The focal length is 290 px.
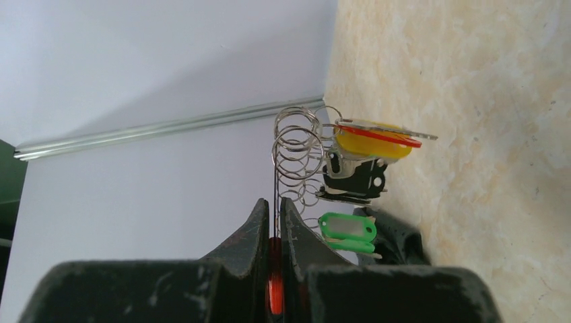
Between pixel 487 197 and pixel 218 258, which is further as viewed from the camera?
pixel 487 197

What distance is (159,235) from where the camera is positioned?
0.769 m

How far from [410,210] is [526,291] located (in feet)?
0.629

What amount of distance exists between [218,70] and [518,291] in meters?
0.688

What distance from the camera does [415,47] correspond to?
0.334m

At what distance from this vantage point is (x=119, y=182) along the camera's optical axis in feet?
2.746

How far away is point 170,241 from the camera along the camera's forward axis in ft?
2.496

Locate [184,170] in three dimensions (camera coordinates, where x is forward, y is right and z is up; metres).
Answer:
(0.843, -0.292, -0.020)

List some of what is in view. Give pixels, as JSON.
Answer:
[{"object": "thin grey red-sleeved metal keyring", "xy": [274, 286]}]

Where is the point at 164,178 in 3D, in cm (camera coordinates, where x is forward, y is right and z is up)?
(83.5, -34.8, -4.3)

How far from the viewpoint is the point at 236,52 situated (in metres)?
0.678

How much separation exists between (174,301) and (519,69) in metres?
0.265

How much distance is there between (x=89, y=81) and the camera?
2.247 ft

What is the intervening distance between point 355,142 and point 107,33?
0.626 meters

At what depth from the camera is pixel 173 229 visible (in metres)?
0.774

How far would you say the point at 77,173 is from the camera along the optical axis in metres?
0.857

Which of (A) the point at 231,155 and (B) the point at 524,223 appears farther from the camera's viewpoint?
(A) the point at 231,155
